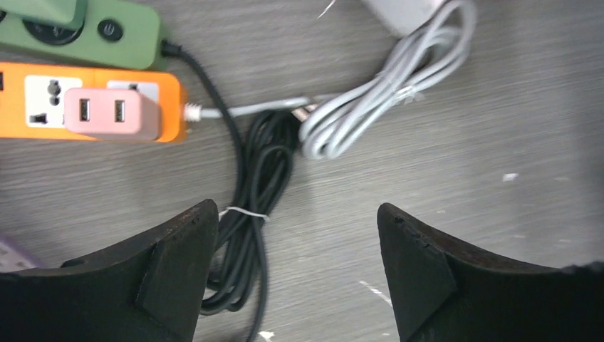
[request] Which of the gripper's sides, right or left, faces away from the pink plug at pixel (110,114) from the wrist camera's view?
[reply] right
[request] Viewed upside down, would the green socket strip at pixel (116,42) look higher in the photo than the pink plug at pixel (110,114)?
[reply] no
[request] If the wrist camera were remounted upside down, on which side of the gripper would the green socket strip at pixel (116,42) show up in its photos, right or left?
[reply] right
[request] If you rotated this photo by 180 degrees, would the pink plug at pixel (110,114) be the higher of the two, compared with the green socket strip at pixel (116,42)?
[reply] yes
